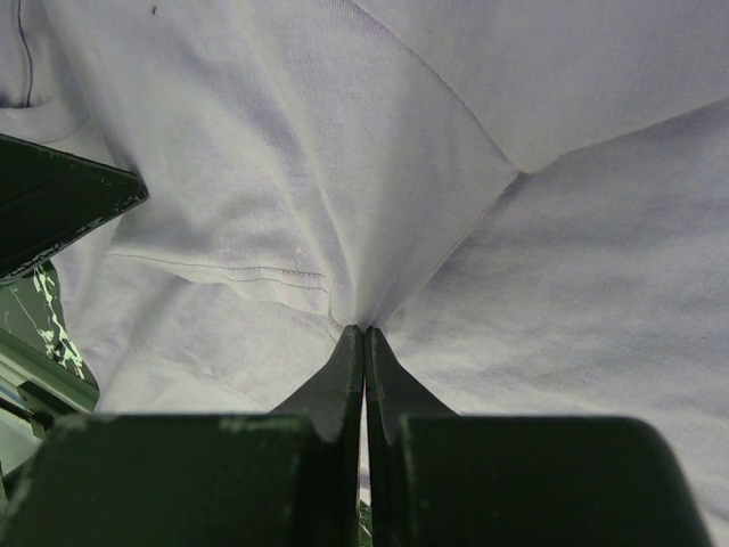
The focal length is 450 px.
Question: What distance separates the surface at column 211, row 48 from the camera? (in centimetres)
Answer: It's 16 centimetres away.

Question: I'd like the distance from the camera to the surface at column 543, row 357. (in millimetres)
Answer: About 159 millimetres from the camera.

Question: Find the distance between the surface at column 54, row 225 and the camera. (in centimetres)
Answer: Around 18 centimetres.

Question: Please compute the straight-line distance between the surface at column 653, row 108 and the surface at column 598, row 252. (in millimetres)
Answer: Just about 42 millimetres.

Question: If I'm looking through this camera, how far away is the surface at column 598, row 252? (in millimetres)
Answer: The camera is 135 millimetres from the surface at column 598, row 252.

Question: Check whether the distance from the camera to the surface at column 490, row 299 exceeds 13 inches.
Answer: No

